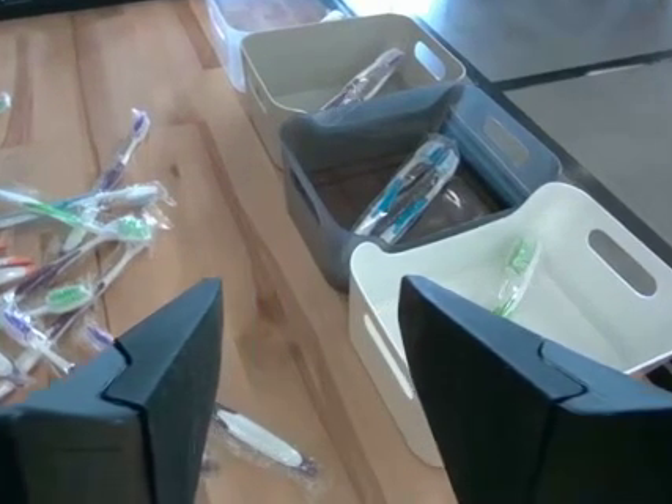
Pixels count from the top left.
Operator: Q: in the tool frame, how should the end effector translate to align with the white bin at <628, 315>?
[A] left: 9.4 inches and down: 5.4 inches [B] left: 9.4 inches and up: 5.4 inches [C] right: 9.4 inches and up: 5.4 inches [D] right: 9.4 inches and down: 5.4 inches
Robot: D
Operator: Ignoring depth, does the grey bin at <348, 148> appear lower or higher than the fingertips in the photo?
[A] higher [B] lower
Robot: A
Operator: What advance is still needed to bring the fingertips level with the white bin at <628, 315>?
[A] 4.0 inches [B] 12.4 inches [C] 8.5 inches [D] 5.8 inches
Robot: C
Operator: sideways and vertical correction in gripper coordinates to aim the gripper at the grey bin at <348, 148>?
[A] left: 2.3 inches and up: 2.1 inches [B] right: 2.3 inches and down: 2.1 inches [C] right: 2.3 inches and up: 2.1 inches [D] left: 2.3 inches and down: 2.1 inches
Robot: B
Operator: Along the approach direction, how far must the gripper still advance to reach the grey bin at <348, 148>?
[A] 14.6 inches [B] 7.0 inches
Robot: A
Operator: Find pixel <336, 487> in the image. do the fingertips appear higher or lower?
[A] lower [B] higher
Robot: B
